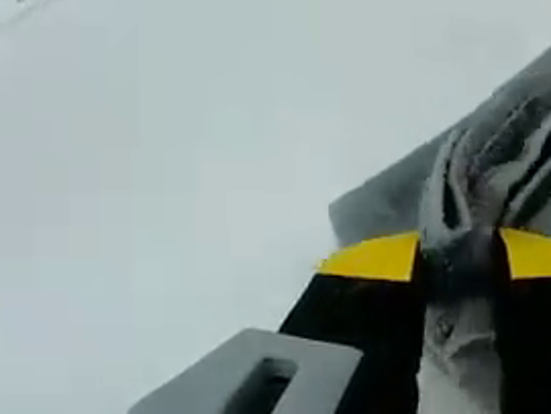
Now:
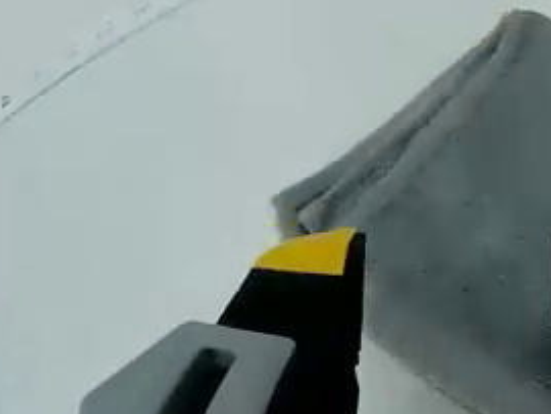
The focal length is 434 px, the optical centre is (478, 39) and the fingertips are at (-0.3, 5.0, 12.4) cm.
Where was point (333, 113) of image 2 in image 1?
[384, 74]
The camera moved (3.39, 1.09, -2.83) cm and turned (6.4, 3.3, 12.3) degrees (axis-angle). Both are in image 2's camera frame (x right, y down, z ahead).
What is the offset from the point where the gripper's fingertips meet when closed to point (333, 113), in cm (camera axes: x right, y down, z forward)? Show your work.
Same point in image 1: (384, 74)
Lens distortion: too large to triangulate
Depth by eye ≈ 24.7 cm
Right of the camera ≈ -8.6 cm
Down from the camera ≈ 4.4 cm
Offset = (right, down, depth) - fingertips = (-8.6, 4.4, 24.7) - (-0.3, 5.0, 12.4) = (-8.3, -0.6, 12.3) cm
Is that point where the fingertips would close? no
